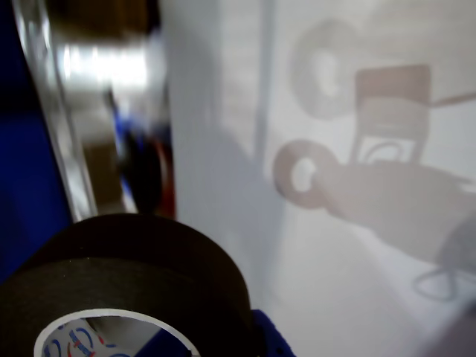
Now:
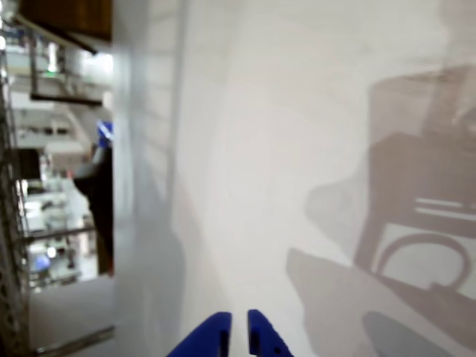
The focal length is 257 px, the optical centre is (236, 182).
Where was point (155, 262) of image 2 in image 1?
[242, 193]
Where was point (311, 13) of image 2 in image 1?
out of view
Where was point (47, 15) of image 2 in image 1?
out of view
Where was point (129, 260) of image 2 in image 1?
[201, 205]
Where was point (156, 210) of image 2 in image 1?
[245, 147]
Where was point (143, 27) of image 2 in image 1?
out of view
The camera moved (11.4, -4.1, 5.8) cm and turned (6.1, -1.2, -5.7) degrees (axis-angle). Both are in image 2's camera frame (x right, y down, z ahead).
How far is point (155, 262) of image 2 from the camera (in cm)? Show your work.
In image 1: (242, 193)
Lens distortion: small
With the camera's turn undone = (242, 193) rotated by (-6.1, 1.2, 5.7) degrees = (245, 221)
Shift in x = 245 - 155 = 90 px
Pixels from centre = 245 - 236 = 9 px
Depth = (focal length * move right - pixels from centre * move ahead) / shift = (257 * 11.4 - 9 * 5.8) / 90 = (2929.8 - 52.2) / 90 = 2877.6 / 90 = 32.0 cm
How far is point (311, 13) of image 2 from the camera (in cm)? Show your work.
In image 1: out of view, so can't triangulate
Depth by eye ~ 10.6 cm
